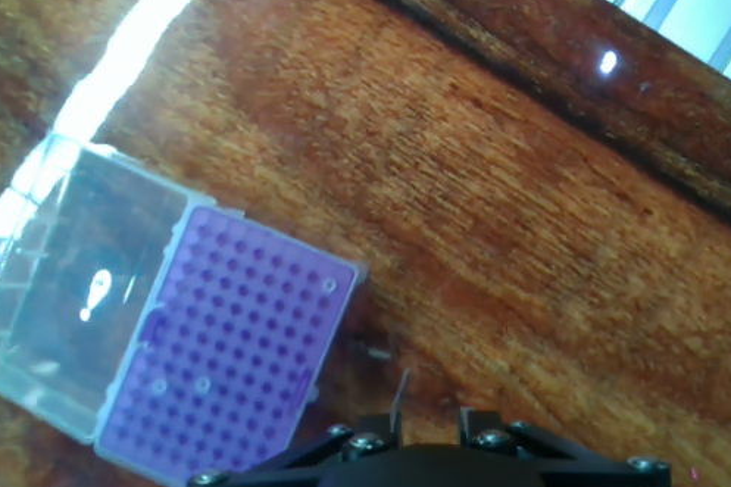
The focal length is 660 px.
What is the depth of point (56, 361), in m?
0.35
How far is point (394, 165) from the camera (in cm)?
35.2
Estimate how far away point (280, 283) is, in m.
0.31
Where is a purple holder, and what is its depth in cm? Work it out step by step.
Position in the image: (212, 389)
Endpoints: (142, 323), (306, 396)
Apparent size = sqrt((306 - 142)^2 + (396 - 323)^2) = 180 px
Actual size: about 8.3 cm
Depth = focal length * actual size / apparent size = 660 * 8.3 / 180 = 30.4 cm
